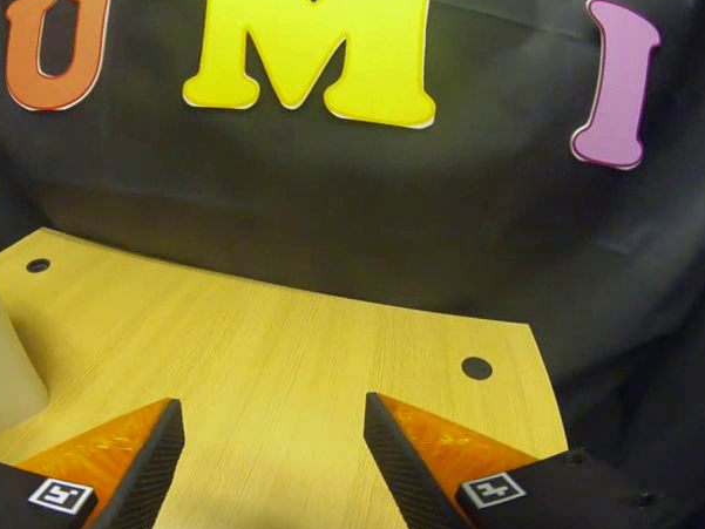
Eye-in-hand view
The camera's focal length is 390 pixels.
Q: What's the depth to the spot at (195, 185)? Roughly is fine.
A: around 56 centimetres
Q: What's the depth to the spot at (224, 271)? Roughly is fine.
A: around 69 centimetres
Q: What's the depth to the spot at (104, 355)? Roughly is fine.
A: around 46 centimetres
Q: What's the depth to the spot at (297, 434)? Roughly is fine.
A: around 43 centimetres
